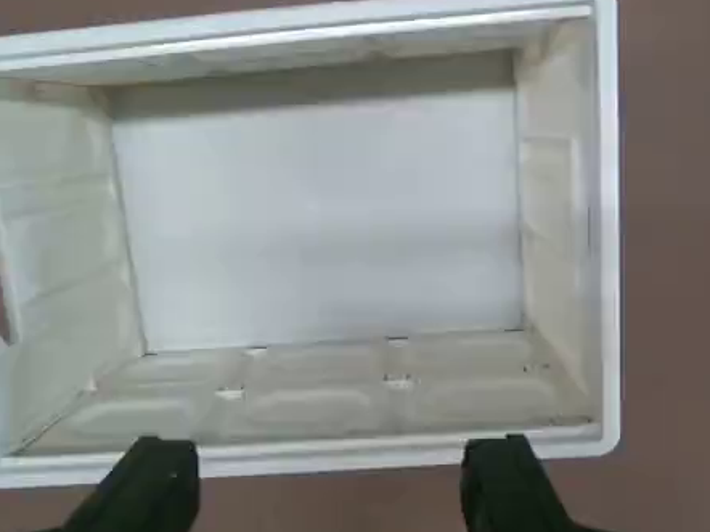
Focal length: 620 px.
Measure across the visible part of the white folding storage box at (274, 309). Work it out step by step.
True span ≈ 27.7 cm
Opposite edges: (249, 14), (289, 472)
Span in the image = √((289 - 249)² + (472 - 14)²) = 460 px
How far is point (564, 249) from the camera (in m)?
0.448
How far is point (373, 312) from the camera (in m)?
0.573
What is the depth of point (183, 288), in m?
0.577
